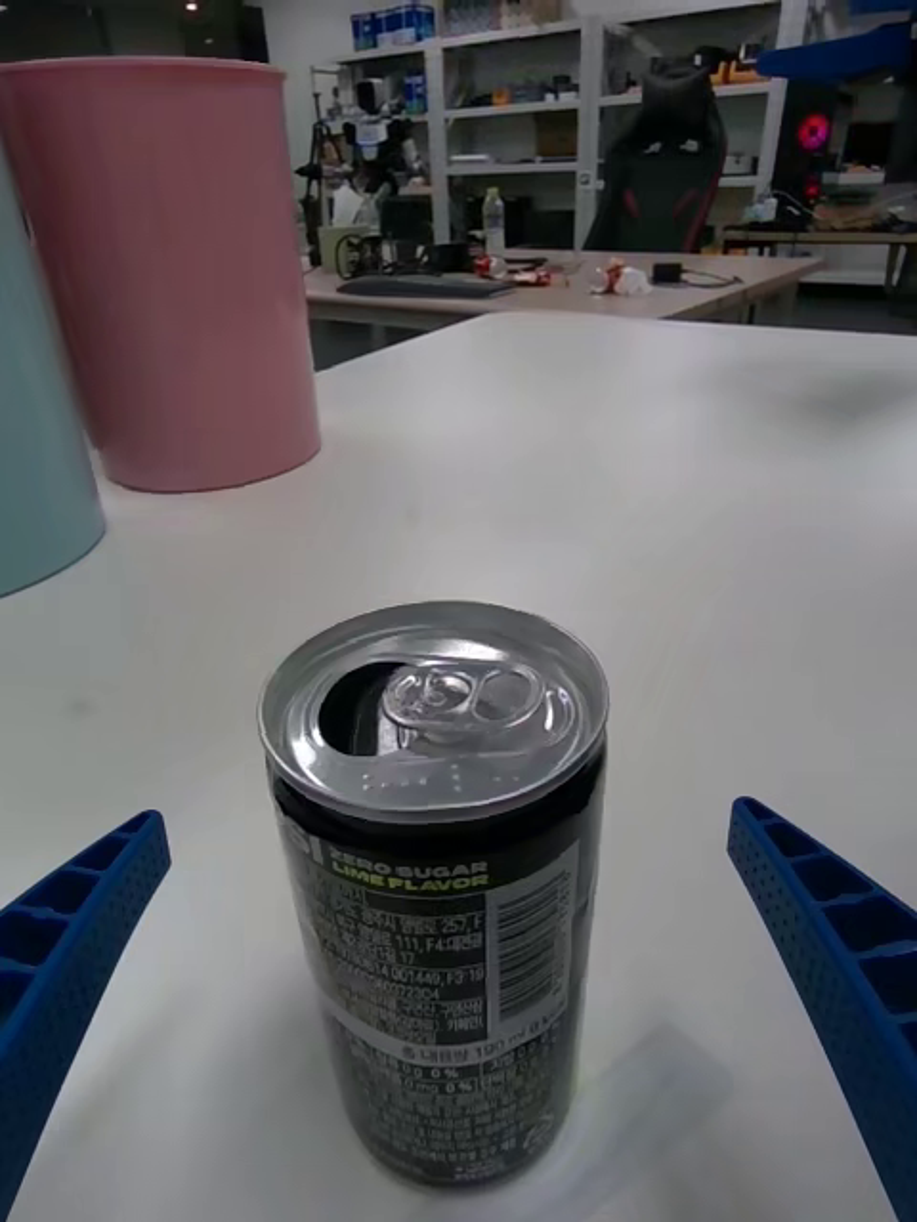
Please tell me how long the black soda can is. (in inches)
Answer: 4.3 inches
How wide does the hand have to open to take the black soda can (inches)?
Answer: 1.8 inches
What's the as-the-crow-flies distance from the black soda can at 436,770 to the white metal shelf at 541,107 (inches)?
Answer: 292.6 inches
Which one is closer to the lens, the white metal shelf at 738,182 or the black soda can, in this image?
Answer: the black soda can
